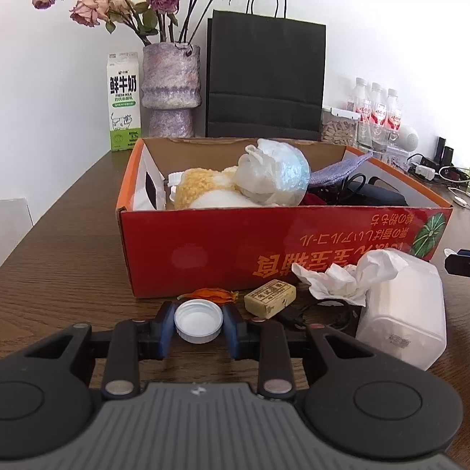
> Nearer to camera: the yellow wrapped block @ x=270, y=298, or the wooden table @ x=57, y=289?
the yellow wrapped block
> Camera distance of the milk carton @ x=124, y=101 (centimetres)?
The depth is 52.0 cm.
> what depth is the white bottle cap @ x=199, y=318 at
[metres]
Depth: 0.134 m.
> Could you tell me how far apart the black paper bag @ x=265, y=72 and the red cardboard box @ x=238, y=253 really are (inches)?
The distance is about 19.2 in.
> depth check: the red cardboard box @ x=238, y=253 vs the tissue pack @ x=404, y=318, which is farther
The red cardboard box lies farther out.
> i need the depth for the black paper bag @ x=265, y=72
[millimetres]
The camera is 479 mm from the black paper bag @ x=265, y=72.
